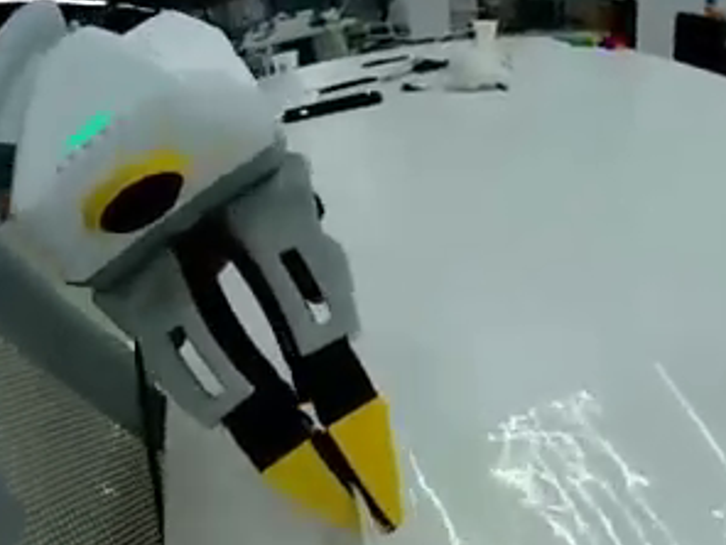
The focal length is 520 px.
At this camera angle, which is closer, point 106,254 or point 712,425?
point 106,254

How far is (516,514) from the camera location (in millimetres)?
189

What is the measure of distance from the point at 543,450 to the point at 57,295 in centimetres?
30.1

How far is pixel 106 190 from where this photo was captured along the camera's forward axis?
10.9 cm

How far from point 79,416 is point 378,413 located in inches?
7.74

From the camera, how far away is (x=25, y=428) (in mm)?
226

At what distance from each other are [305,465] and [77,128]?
12.7 cm

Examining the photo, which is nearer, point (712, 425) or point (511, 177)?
point (712, 425)

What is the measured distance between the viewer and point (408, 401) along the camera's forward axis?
0.257m

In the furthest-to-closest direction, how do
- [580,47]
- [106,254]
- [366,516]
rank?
[580,47] > [366,516] > [106,254]

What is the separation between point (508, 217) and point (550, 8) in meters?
4.832

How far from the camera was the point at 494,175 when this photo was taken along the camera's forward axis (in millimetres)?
498

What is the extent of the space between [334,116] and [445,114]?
0.600ft

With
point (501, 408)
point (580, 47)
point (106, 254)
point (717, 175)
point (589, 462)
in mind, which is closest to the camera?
point (106, 254)

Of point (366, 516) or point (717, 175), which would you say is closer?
point (366, 516)

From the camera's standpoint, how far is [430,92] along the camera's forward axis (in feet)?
2.856

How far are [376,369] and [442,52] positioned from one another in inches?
48.83

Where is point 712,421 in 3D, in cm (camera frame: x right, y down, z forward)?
(17.3, 6.6, 20.7)

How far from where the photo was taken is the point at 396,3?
468.0 centimetres

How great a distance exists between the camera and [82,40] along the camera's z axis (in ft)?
0.312

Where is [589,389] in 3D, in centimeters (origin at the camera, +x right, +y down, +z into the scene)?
(11.5, 5.7, 24.1)

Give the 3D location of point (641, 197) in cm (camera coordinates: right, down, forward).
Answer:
(24.9, -8.1, 42.7)

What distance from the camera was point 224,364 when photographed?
0.167 meters
